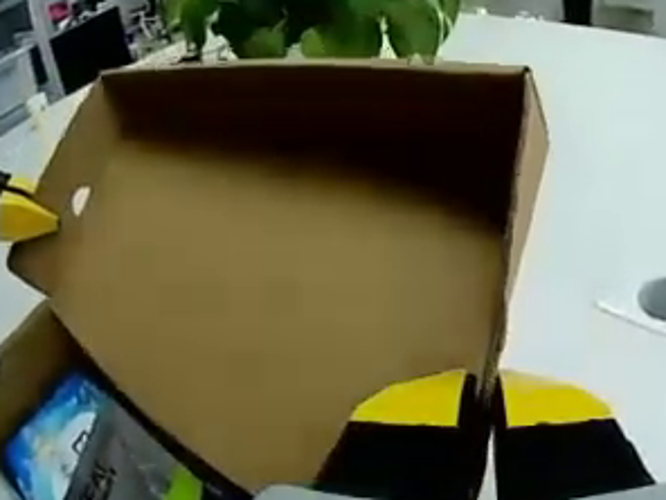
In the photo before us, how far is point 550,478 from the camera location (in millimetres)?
68

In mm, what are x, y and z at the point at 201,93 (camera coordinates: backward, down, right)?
(-247, -81, -77)

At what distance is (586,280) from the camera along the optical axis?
0.970 ft

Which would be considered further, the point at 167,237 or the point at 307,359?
the point at 167,237

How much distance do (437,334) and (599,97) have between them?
0.480 metres

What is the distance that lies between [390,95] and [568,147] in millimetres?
327

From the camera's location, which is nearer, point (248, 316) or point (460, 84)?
point (460, 84)

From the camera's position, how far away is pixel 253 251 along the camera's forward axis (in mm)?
217

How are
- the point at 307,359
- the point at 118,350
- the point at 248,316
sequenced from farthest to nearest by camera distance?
the point at 118,350
the point at 248,316
the point at 307,359

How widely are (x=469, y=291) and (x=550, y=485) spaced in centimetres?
10.3

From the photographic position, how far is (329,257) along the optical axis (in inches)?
7.72

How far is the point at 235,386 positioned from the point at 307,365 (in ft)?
0.116

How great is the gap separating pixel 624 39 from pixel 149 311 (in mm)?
794

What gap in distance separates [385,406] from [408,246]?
0.092 metres

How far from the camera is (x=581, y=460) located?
0.228ft

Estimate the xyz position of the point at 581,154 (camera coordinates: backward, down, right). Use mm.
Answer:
(-409, -91, 241)

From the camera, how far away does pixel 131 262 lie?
0.254 meters

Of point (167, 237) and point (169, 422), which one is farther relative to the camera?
point (167, 237)

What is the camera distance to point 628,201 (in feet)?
1.112

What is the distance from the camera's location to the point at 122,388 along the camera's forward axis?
0.218m

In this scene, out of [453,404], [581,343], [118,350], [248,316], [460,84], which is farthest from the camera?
[581,343]

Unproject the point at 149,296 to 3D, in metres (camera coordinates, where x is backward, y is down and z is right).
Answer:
(-0.237, 0.027, -0.098)

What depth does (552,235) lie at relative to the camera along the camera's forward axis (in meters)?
0.340
